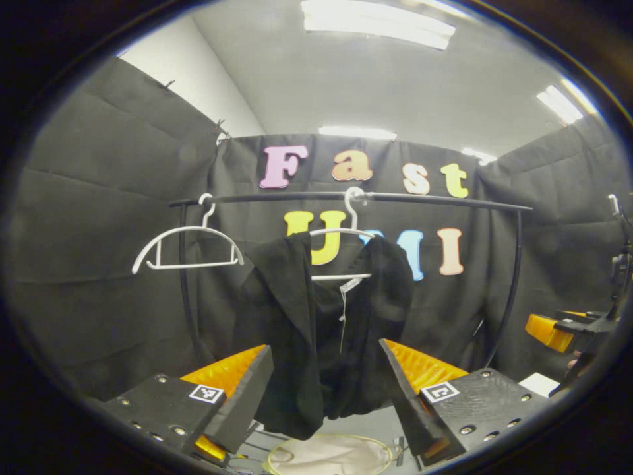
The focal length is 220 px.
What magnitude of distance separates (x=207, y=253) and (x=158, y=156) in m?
0.691

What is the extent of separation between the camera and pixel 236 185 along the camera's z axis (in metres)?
1.320

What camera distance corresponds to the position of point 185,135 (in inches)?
39.79

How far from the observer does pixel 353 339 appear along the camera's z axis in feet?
1.443

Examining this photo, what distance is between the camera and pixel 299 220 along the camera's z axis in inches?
46.98

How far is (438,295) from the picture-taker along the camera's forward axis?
0.896 m

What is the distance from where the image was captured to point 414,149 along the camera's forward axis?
110.4 cm

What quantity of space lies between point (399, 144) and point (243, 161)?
41.60 inches

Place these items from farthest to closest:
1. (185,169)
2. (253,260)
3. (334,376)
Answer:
1. (185,169)
2. (334,376)
3. (253,260)

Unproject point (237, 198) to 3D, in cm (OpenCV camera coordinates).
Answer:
(-19.4, -11.0, 48.4)

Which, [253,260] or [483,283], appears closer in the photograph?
[253,260]

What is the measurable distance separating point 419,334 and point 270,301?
91.8cm

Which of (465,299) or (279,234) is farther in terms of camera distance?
(279,234)

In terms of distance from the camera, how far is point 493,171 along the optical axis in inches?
31.54

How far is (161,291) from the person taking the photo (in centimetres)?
76.4

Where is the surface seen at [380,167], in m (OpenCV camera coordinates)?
(0.403, -0.508, 1.237)

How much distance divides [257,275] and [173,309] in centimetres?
86.3

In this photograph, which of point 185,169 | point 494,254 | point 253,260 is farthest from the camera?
point 185,169

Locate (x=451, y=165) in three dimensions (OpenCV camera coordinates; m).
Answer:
(0.719, -0.442, 0.900)

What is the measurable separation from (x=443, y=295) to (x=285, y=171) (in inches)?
50.27

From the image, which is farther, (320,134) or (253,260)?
(320,134)

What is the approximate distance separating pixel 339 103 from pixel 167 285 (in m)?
3.034

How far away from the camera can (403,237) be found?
3.511ft
